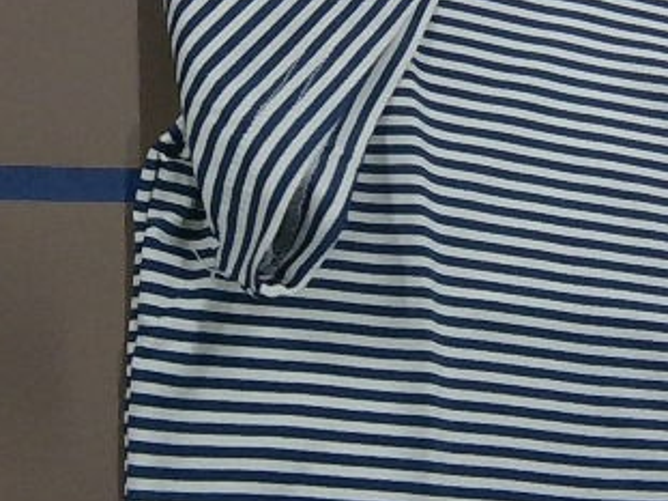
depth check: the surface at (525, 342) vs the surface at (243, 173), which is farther The farther one is the surface at (525, 342).
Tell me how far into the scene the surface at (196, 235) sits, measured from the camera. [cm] Depth: 28.8 cm.
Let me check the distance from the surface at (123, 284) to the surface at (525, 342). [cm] roughly 12.4 cm
